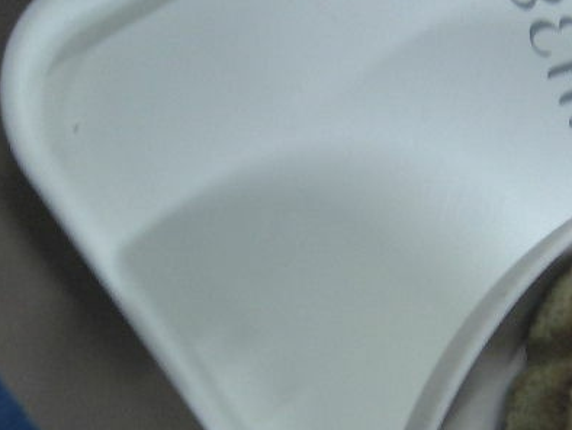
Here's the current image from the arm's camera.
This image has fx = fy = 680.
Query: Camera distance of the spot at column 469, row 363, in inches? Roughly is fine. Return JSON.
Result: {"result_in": 6}
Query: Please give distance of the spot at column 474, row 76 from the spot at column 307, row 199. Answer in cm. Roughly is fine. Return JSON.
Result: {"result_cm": 8}
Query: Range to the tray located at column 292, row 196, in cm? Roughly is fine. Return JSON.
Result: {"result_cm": 21}
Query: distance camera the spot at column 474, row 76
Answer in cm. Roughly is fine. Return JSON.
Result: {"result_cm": 25}
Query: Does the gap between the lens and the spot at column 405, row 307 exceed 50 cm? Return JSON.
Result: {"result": false}
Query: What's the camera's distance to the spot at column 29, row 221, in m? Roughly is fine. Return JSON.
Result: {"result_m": 0.18}
